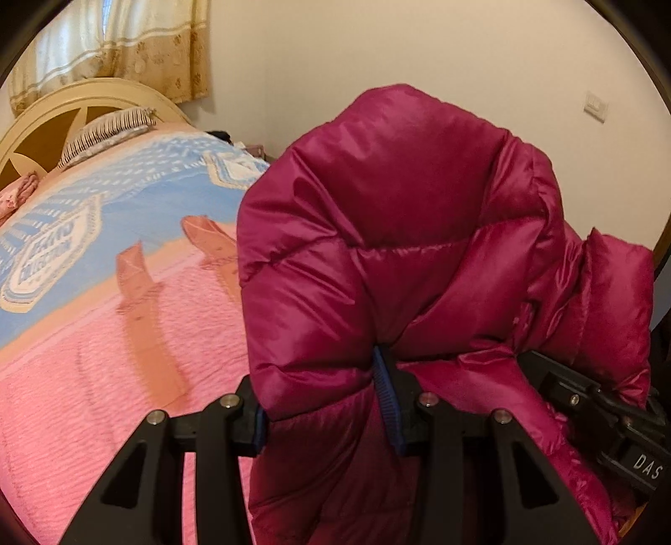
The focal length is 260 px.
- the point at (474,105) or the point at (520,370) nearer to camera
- The point at (520,370)
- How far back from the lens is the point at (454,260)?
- 0.107 meters
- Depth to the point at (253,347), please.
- 0.098 meters
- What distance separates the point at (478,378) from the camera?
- 0.103 meters
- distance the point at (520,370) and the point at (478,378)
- 0.029 meters
